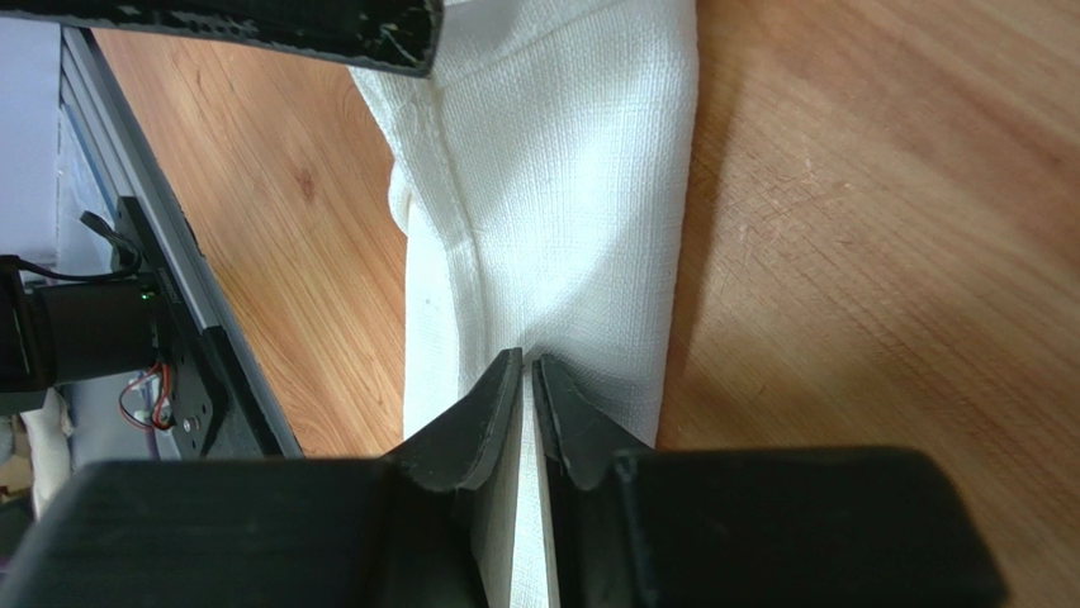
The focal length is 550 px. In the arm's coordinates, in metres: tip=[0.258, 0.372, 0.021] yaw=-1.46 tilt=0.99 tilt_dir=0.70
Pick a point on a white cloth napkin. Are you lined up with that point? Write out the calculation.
White cloth napkin: pixel (538, 136)
Spot straight below the gripper: (558, 357)
Offset right in the image ≈ 0.004 m
Offset up in the image ≈ 0.060 m
Image right, in the arm's axes = (cos(yaw), sin(yaw)) = (cos(-1.46), sin(-1.46)) = (0.111, -0.994)
Image up, in the arm's axes = (-sin(yaw), cos(yaw)) = (0.994, 0.111)
Move = offset right × image right + offset up × image up = 0.004 × (0.111, -0.994) + 0.060 × (0.994, 0.111) = (0.060, 0.003) m
Goal = tip + move = (0.258, 0.372) + (0.060, 0.003) = (0.318, 0.375) m
Length of the move = √(0.060² + 0.003²) = 0.060 m
Lined up (within 0.02 m)? 0.060 ≥ 0.02, so no
